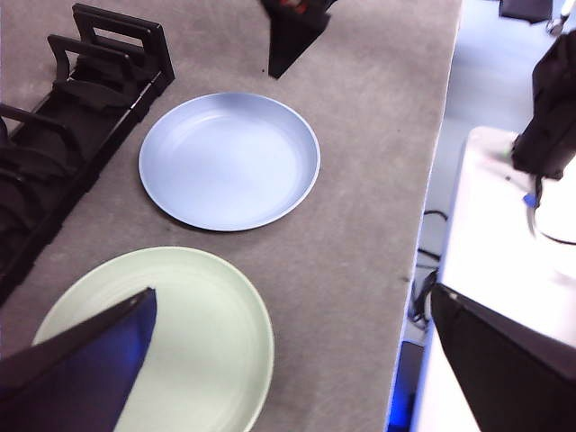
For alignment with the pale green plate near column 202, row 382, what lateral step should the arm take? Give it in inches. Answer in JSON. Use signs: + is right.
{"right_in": -0.5}
